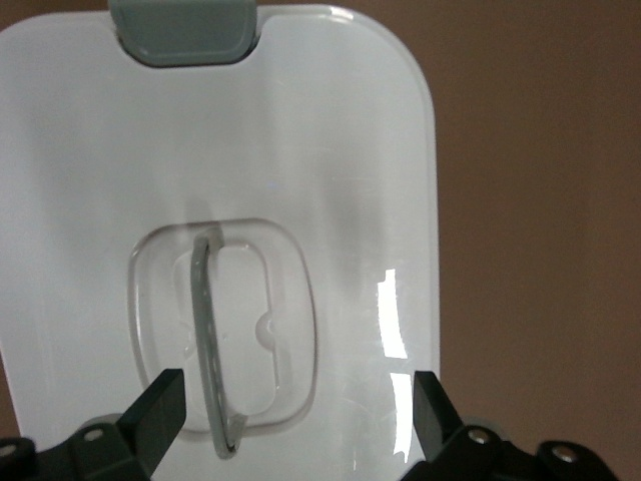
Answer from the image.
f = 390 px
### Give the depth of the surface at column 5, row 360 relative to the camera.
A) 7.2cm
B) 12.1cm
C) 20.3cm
C

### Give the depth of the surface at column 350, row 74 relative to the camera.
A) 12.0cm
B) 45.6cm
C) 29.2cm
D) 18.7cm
D

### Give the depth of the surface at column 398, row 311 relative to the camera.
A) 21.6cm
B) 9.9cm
A

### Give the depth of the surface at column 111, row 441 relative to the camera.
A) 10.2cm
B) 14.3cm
A

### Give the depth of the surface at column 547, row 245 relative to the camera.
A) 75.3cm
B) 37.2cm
B

